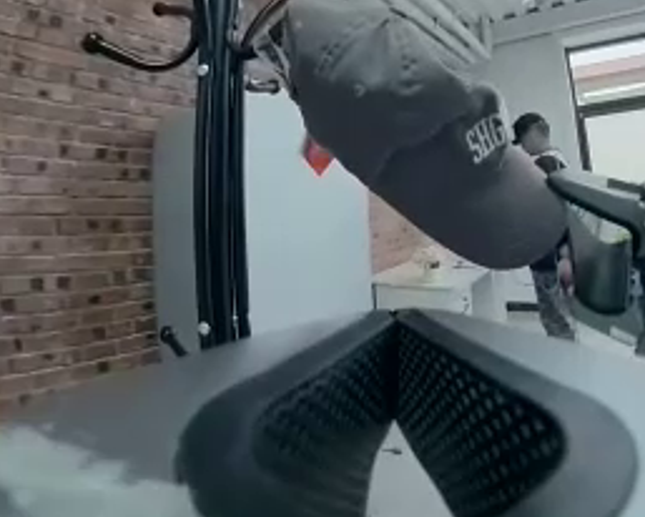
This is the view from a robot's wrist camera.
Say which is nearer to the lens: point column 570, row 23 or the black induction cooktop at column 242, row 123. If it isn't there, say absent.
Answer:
absent
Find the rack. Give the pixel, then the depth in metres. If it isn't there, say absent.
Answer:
column 227, row 94, 0.34 metres
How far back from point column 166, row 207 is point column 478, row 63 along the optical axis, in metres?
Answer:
1.99
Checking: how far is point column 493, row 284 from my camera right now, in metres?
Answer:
2.64
